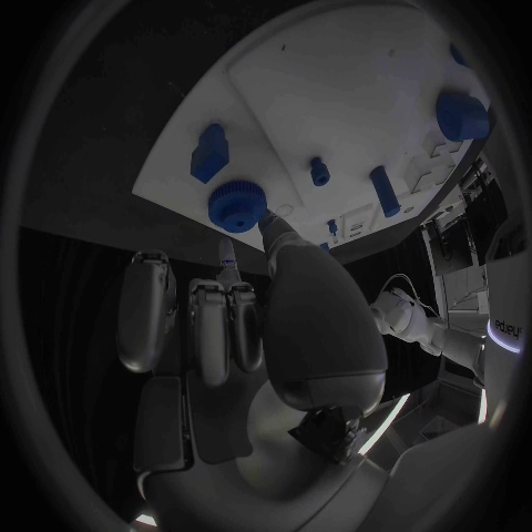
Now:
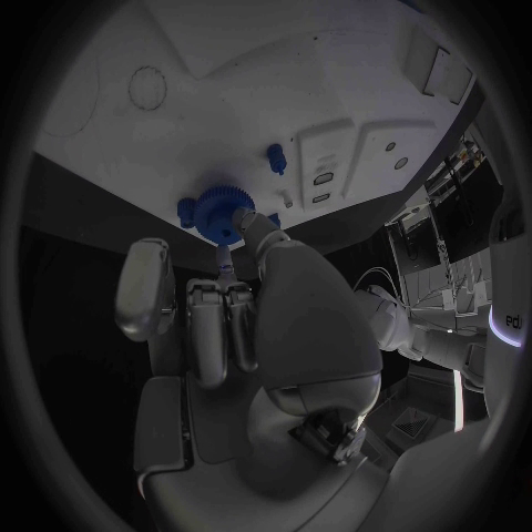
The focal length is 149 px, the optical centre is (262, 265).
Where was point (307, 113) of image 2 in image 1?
[349, 207]
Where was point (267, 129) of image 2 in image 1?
[329, 215]
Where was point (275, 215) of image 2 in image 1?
[326, 244]
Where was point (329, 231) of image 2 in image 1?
[362, 245]
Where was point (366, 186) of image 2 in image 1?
[385, 222]
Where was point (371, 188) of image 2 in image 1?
[390, 222]
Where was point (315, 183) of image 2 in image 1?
[351, 230]
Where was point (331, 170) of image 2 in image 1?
[361, 223]
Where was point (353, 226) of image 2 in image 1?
[381, 240]
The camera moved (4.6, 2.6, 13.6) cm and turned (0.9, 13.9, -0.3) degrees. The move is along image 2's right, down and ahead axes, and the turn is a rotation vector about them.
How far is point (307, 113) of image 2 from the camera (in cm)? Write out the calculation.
Same point in image 1: (349, 207)
Lens distortion: too large to triangulate
Estimated depth ≈ 8.7 cm
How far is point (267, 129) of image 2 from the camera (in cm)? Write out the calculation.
Same point in image 1: (329, 215)
Lens distortion: too large to triangulate
Estimated depth ≈ 9.5 cm
